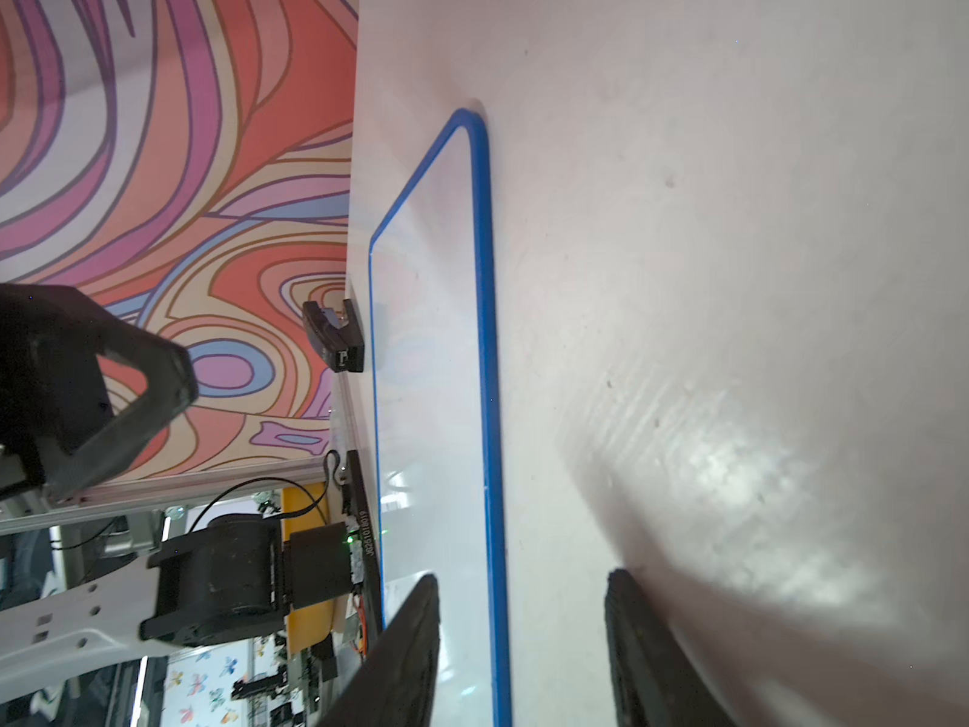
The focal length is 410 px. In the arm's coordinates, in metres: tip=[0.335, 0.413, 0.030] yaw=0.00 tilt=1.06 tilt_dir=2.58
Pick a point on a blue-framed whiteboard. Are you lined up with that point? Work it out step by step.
Blue-framed whiteboard: at (429, 266)
Spot straight below the gripper: (600, 571)
Offset right in the image ≈ -0.124 m
Offset up in the image ≈ 0.099 m
Image right, in the arm's axes = (cos(yaw), sin(yaw)) = (cos(0.00), sin(0.00)) = (1.000, 0.000)
Image up, in the arm's axes = (-sin(yaw), cos(yaw)) = (0.000, 1.000)
Move = offset right × image right + offset up × image up = -0.124 × (1.000, 0.000) + 0.099 × (0.000, 1.000) = (-0.124, 0.099) m
New position = tip + move = (0.335, 0.413) + (-0.124, 0.099) = (0.211, 0.512) m
Length of the move = √((-0.124)² + 0.099²) = 0.159 m
Lined up (within 0.02 m)? 0.159 ≥ 0.02, so no
